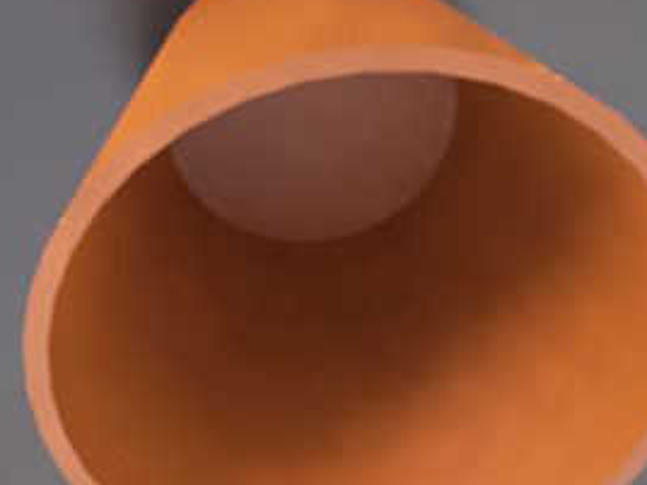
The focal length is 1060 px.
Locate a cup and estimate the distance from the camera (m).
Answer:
(360, 295), 0.209 m

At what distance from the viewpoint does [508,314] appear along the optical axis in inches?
7.27

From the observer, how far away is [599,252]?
0.163 meters

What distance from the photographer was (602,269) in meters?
0.163

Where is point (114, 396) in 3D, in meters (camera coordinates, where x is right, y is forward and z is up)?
(-0.032, 0.159, -0.023)

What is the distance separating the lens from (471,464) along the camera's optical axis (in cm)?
17.4

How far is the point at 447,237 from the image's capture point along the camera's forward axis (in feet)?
0.675

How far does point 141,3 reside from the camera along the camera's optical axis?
0.195 m

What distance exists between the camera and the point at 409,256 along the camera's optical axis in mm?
210

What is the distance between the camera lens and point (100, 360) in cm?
15.7
